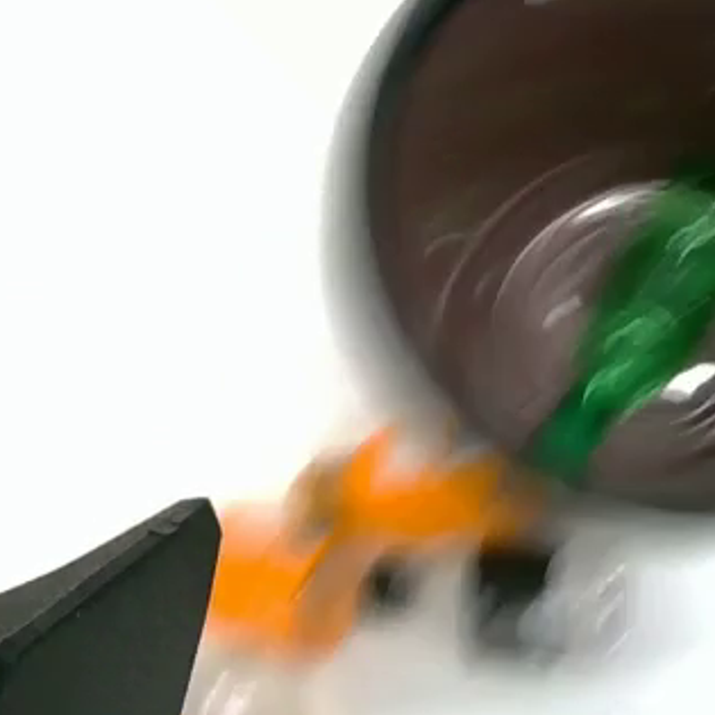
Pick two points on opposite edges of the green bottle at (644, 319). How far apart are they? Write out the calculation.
Actual span ~ 6.1 cm
Edges: (602, 288), (693, 355)
Span in the image = sqrt((693 - 602)**2 + (355 - 288)**2) = 113 px
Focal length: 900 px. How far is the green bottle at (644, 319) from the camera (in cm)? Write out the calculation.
Depth = focal length * actual span / span in the image = 900 * 6.1 / 113 = 48.6 cm
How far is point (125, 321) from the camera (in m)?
0.53
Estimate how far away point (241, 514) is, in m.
0.51
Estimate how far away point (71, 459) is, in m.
0.53
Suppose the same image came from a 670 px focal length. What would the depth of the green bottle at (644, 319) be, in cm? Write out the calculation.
Depth = focal length * actual span / span in the image = 670 * 6.1 / 113 = 36.2 cm
